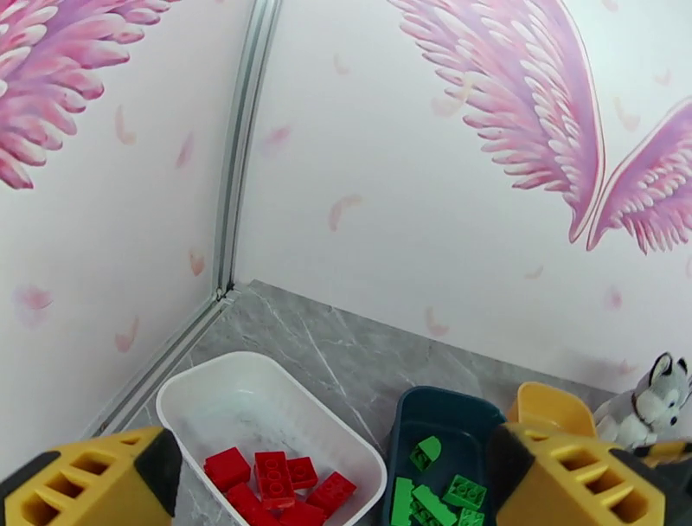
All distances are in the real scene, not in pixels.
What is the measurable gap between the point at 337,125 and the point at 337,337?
0.343 meters

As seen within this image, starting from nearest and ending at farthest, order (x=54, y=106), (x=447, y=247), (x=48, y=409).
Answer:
1. (x=54, y=106)
2. (x=48, y=409)
3. (x=447, y=247)

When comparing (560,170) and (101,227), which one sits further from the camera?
(560,170)

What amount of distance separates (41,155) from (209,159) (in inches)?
12.67

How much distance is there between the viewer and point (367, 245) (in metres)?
0.612

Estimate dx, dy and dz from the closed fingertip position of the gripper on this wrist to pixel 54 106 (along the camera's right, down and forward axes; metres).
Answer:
(-0.255, -0.195, 0.126)

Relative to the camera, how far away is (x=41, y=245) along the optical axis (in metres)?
0.255

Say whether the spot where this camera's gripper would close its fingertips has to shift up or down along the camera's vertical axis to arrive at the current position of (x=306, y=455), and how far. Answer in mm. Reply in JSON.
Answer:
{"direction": "down", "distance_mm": 169}

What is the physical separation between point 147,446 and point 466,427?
1.576 ft

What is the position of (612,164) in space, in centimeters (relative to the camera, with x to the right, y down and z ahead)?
(45.9, -17.7, 44.4)

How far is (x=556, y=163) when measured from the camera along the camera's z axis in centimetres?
47.6

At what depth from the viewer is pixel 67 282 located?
30.5 cm

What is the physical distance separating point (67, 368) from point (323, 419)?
312 mm

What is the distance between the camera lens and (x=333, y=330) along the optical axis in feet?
2.026

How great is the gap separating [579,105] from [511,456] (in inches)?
22.66

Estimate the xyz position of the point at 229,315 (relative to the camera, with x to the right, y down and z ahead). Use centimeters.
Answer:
(-17.7, 7.3, 58.2)

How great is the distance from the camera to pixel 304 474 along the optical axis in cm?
34.6

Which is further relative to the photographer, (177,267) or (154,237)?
(177,267)

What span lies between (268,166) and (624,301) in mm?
717

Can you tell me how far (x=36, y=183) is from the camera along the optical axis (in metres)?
0.229

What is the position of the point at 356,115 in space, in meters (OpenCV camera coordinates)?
(0.031, -0.240, 0.526)

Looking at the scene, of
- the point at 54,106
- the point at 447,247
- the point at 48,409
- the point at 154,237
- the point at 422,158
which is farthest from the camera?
the point at 447,247

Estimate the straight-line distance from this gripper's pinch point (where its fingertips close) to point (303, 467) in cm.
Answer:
31.0

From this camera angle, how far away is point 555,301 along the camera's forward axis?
56.7 cm

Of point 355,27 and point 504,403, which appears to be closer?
point 355,27

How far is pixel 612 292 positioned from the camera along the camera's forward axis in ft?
1.734

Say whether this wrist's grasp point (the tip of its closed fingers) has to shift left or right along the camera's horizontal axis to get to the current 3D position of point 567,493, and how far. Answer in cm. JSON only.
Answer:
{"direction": "right", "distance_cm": 4.5}
